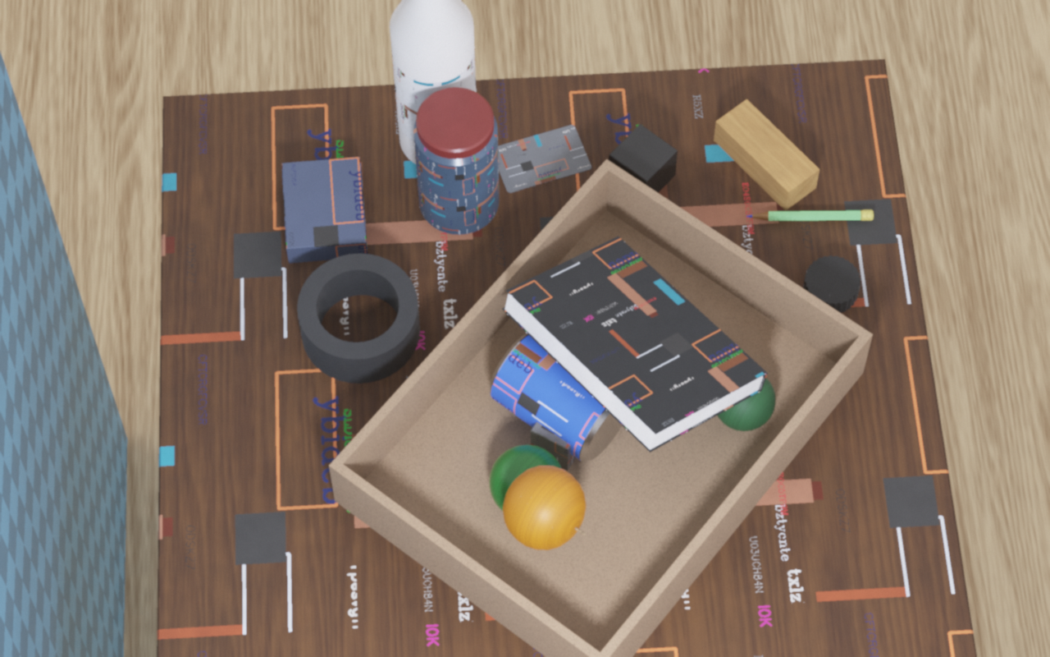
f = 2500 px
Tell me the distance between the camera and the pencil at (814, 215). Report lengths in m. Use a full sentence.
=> In this image, the depth of the pencil at (814, 215) is roughly 2.4 meters.
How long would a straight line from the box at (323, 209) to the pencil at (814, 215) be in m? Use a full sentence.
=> The segment joining the box at (323, 209) and the pencil at (814, 215) has a length of 0.5 meters.
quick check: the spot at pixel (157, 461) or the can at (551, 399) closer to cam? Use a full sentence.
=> In the depth comparison of the spot at pixel (157, 461) and the can at (551, 399), the closer one is the can at (551, 399).
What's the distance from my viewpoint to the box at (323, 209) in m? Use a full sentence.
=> The z-distance from the camera to the box at (323, 209) is 2.4 meters.
